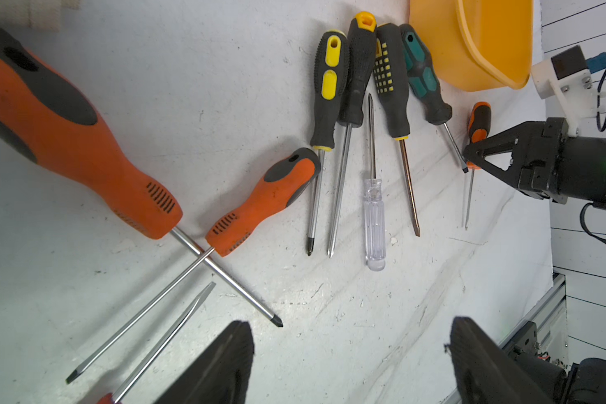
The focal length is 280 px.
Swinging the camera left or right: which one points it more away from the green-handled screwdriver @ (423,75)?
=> left
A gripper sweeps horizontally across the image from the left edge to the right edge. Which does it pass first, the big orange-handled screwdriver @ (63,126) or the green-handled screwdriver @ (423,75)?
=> the big orange-handled screwdriver
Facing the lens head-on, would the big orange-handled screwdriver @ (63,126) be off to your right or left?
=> right
